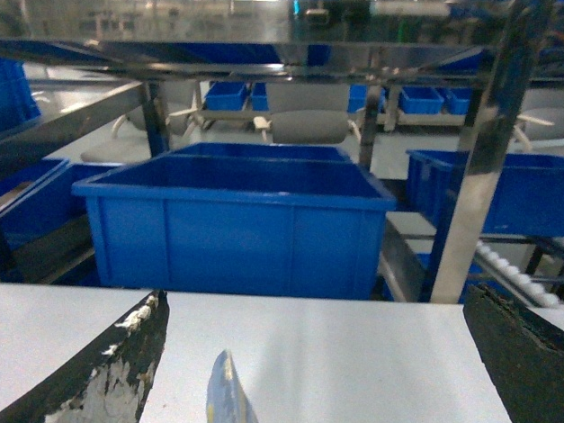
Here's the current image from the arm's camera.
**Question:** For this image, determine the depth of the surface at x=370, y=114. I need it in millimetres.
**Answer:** 1042 millimetres.

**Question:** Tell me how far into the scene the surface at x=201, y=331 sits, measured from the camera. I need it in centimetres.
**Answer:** 43.7 centimetres.

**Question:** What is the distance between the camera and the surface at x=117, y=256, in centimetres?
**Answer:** 55.9 centimetres.

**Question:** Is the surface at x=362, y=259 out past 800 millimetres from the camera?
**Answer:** Nope.

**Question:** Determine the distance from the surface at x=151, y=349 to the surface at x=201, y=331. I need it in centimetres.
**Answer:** 37.2 centimetres.

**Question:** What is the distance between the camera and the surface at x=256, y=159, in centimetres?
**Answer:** 84.6 centimetres.

